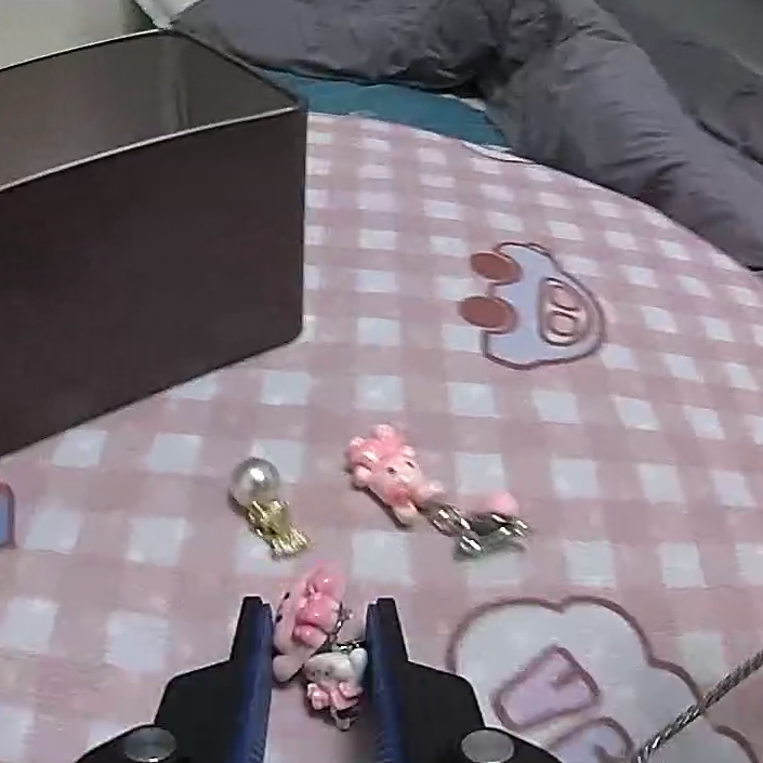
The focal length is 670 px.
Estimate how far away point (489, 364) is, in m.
0.18
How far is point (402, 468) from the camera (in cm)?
14.9
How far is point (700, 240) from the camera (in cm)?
24.2
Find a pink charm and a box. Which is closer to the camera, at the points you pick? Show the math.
Pink charm: pixel (383, 468), depth ≈ 15.0 cm
Box: pixel (17, 253), depth ≈ 11.9 cm
Depths: 11.9 < 15.0
Closer to the camera: box
